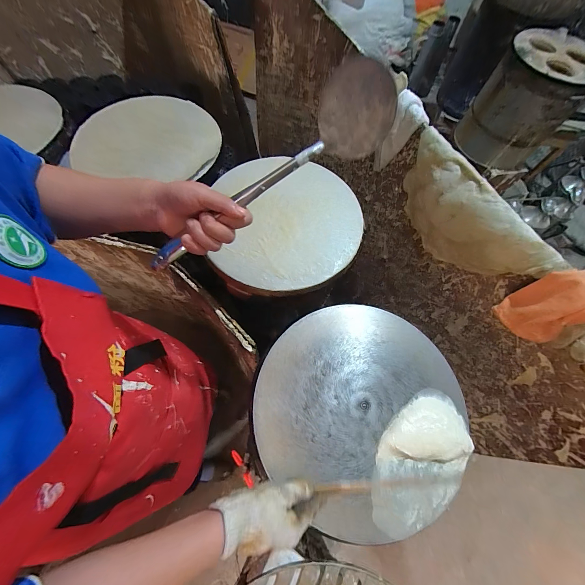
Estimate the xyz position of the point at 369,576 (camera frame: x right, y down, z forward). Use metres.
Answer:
(0.124, 0.454, 0.435)

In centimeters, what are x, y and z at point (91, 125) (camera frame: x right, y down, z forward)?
(-56.4, -47.0, 76.6)

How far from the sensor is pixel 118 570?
0.918 feet

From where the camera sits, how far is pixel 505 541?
120.4cm

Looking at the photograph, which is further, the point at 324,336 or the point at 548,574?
the point at 548,574

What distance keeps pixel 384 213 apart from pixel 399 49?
2178 millimetres

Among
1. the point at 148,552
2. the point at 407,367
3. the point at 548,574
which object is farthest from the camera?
the point at 548,574

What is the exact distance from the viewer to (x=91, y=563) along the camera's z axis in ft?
0.918

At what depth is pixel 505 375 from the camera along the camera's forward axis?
0.636 m

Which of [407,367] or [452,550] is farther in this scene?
[452,550]

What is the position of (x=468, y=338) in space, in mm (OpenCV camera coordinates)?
(449, 116, 698)

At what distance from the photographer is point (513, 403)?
0.642 meters

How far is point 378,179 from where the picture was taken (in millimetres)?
800

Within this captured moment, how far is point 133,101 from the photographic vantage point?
802 mm

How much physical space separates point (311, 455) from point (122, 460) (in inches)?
10.96

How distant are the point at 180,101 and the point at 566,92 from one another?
1.409 m

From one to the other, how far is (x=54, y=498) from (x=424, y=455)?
48.2 cm

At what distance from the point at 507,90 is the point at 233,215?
1.500 metres

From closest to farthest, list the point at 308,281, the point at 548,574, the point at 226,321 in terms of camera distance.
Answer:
the point at 308,281, the point at 226,321, the point at 548,574

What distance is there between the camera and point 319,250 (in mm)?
613

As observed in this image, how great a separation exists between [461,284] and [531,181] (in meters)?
2.054

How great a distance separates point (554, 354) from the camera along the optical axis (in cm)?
53.2

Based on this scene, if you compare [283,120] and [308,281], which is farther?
[283,120]
